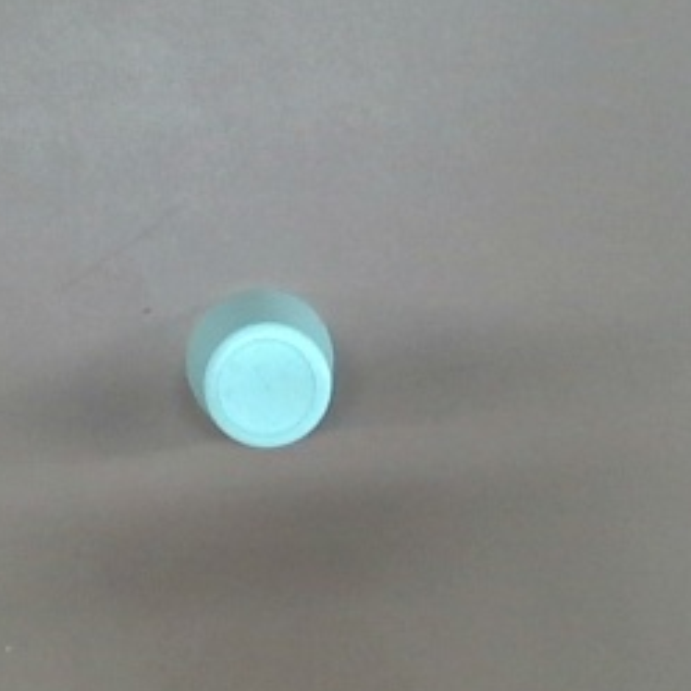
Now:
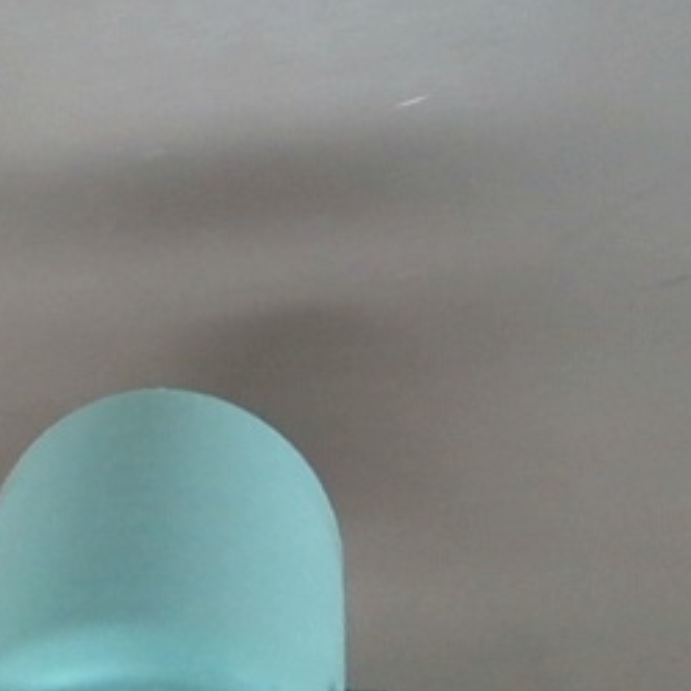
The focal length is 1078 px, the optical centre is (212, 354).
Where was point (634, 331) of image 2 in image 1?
[117, 351]
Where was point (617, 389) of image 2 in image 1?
[110, 392]
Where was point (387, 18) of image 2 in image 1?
out of view
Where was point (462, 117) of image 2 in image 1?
out of view
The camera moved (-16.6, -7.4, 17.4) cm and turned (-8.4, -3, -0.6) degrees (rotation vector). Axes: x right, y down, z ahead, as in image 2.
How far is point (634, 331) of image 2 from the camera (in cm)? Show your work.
Same point in image 1: (117, 351)
Lens distortion: small
Corrected for the turn = (117, 351) rotated by (8.4, 3, 0.6) degrees = (174, 191)
Shift in x = 174 - 634 = -460 px
Pixels from centre = 174 - 212 = -38 px
Depth = (focal length * move right - pixels from centre * move ahead) / shift = (1078 * (-16.6) - (-38) * 17.4) / (-460) = (-17894.8 - (-661.2)) / (-460) = -17233.6 / (-460) = 37.5 cm
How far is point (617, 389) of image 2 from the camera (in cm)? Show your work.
Same point in image 1: (110, 392)
Lens distortion: small
Corrected for the turn = (110, 392) rotated by (8.4, 3, 0.6) degrees = (167, 233)
Shift in x = 167 - 617 = -450 px
Pixels from centre = 167 - 212 = -45 px
Depth = (focal length * move right - pixels from centre * move ahead) / shift = (1078 * (-16.6) - (-45) * 17.4) / (-450) = (-17894.8 - (-783)) / (-450) = -17111.8 / (-450) = 38.0 cm
